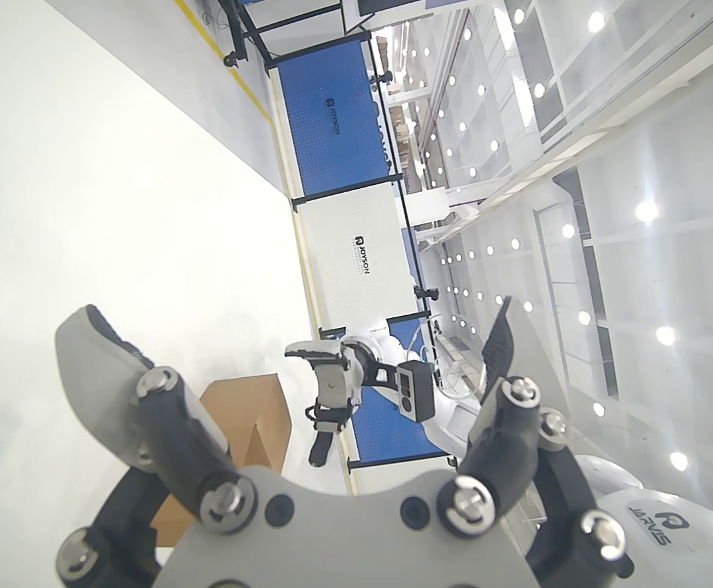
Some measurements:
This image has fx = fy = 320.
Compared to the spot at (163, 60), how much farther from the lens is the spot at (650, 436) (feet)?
~9.6 ft.
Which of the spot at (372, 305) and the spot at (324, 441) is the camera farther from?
The spot at (372, 305).
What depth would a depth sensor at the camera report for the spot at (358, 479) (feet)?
~10.9 ft.
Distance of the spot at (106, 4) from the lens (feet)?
~3.6 ft.
